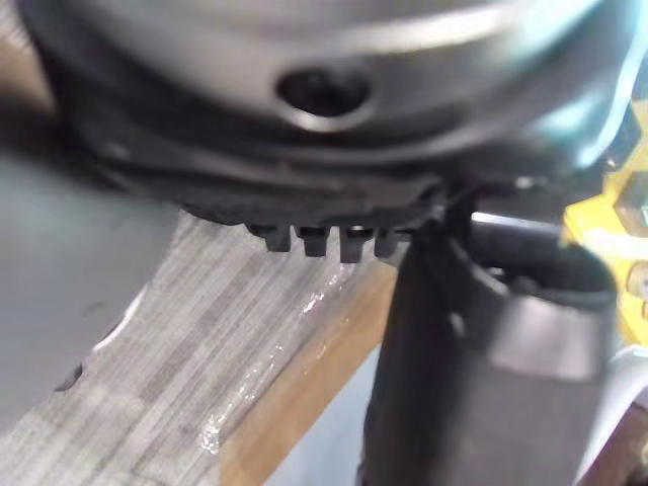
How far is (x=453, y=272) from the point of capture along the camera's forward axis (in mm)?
51

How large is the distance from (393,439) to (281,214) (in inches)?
2.21

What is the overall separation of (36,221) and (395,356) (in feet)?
0.283

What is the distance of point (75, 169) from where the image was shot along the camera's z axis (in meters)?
0.069

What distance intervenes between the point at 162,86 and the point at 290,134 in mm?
19

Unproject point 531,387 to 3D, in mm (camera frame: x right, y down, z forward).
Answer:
(28, 19, 44)

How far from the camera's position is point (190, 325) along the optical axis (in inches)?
26.02

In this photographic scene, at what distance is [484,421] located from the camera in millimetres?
48

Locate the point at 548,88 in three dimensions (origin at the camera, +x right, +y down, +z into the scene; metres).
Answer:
(0.028, -0.022, 0.040)

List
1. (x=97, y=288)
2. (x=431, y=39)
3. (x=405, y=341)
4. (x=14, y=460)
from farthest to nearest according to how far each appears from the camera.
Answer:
(x=14, y=460), (x=97, y=288), (x=405, y=341), (x=431, y=39)

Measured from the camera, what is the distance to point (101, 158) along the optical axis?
0.057m

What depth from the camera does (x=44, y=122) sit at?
0.061 m

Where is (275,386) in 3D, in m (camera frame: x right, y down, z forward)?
(-0.132, 0.271, 0.647)

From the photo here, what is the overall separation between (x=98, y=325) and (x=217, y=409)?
2.395 ft

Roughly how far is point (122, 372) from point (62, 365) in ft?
2.186

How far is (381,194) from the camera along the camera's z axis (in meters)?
0.055

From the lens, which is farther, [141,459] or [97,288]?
[141,459]

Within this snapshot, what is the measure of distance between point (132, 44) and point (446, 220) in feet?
0.173

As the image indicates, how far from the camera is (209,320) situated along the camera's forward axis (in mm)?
671

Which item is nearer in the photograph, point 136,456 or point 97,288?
point 97,288

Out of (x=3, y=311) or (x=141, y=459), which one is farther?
(x=141, y=459)

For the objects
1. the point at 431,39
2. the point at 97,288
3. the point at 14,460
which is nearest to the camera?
the point at 431,39

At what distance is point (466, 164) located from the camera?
0.156 ft
